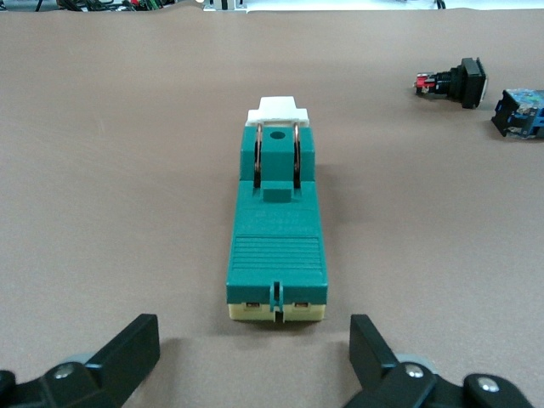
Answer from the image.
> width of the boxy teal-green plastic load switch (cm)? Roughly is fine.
Best guess: 4 cm.
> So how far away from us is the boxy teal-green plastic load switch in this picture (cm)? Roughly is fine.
14 cm or so.
